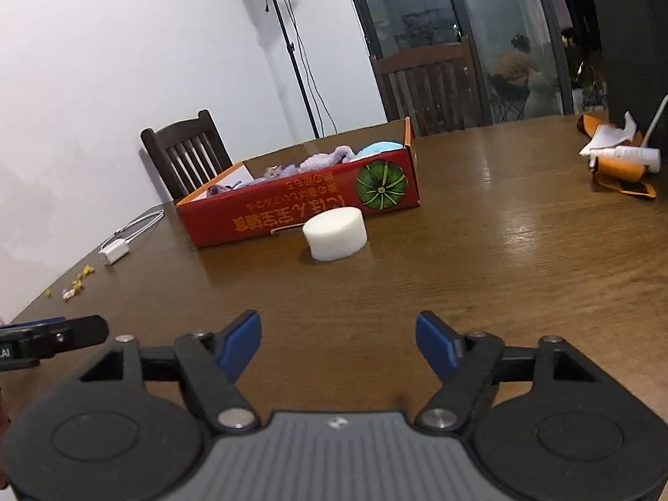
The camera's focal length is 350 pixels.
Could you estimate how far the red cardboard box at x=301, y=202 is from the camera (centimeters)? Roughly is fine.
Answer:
Approx. 41 centimeters
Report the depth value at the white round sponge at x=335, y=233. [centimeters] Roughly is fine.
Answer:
Approx. 32 centimeters
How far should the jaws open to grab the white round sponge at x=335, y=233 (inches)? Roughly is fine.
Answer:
Approx. 2 inches
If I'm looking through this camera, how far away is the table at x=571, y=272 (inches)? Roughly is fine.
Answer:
Approx. 8 inches
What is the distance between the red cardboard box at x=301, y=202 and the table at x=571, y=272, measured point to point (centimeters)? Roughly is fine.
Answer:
Approx. 30 centimeters
